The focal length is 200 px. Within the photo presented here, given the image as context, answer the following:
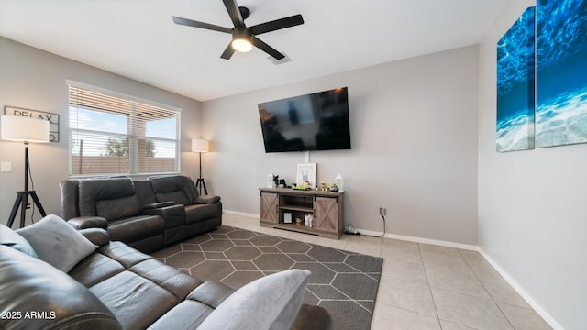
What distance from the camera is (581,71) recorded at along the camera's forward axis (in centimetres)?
128

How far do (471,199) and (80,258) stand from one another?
4.20 meters

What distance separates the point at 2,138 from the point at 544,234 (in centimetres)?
563

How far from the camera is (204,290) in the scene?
117 cm

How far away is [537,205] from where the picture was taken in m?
1.67

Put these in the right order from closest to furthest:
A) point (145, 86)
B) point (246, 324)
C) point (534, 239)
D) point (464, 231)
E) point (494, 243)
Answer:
point (246, 324), point (534, 239), point (494, 243), point (464, 231), point (145, 86)

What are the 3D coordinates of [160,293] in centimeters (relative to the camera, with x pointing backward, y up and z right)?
(-116, -74, -77)

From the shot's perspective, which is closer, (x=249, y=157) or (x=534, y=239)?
(x=534, y=239)

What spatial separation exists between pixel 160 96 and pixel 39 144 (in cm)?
202

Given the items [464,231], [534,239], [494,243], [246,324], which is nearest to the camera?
[246,324]

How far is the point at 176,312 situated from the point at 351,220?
291 cm

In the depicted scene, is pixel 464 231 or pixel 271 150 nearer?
pixel 464 231

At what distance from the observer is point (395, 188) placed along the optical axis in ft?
10.4

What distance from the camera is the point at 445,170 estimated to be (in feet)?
9.42

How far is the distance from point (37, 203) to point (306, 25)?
4089 mm

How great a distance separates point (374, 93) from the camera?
3.28 m

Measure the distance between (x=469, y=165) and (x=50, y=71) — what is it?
6140mm

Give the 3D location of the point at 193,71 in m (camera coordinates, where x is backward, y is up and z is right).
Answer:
(-3.49, 1.63, -1.74)

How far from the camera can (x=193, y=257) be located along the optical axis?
2.51 metres

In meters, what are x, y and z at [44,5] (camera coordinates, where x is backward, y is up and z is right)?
(-2.09, 1.65, -2.58)

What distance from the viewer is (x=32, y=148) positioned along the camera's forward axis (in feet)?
9.27

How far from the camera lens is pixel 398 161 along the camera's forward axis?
10.3 ft

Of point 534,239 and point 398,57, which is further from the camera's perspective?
point 398,57
